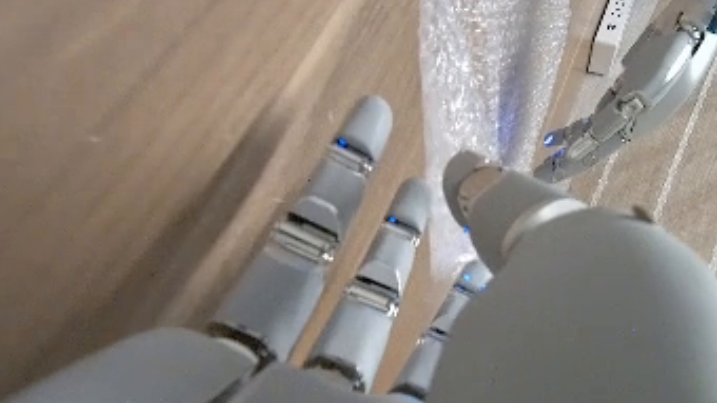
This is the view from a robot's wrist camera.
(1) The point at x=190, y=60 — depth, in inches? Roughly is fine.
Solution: 6
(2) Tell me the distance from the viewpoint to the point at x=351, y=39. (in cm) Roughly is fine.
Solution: 21
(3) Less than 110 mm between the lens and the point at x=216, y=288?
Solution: no
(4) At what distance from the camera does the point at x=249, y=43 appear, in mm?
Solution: 168
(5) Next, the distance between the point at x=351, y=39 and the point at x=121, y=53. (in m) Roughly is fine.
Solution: 0.10
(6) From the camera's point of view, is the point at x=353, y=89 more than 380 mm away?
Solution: no
